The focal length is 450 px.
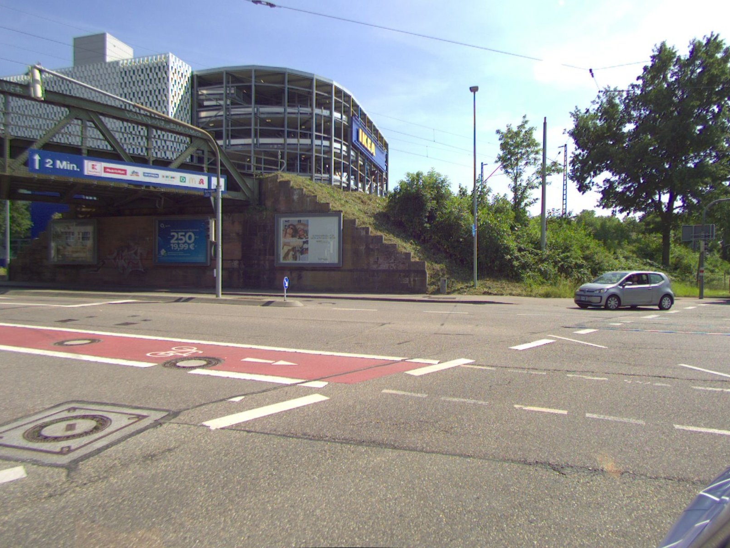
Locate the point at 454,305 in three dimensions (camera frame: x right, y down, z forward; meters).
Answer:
(3.42, 1.15, 17.53)

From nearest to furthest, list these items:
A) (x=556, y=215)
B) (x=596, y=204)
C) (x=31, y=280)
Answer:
(x=31, y=280) → (x=556, y=215) → (x=596, y=204)

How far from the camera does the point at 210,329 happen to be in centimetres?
1015

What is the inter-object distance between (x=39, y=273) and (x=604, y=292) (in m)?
33.2

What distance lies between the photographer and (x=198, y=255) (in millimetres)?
26417

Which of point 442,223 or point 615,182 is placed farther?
point 615,182

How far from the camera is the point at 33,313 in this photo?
41.5 ft

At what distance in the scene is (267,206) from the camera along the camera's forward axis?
26211 mm

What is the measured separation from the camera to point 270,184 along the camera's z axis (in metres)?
26.0

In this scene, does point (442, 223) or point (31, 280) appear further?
point (31, 280)

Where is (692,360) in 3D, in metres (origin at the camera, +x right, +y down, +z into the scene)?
(5.18, 1.31, 7.38)

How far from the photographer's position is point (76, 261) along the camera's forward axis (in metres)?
28.5

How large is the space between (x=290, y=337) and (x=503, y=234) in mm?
19362

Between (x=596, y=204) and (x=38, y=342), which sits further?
(x=596, y=204)

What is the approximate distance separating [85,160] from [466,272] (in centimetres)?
1973

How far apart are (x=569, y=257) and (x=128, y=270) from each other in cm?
2619

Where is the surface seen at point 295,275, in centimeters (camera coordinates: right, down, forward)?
(-388, 7, 2507)

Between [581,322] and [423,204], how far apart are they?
15329 millimetres

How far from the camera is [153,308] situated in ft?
47.8

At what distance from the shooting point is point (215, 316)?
41.5 ft

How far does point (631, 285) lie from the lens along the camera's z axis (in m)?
17.0

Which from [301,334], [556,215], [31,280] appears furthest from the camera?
[556,215]

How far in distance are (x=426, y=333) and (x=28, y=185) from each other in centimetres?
2421
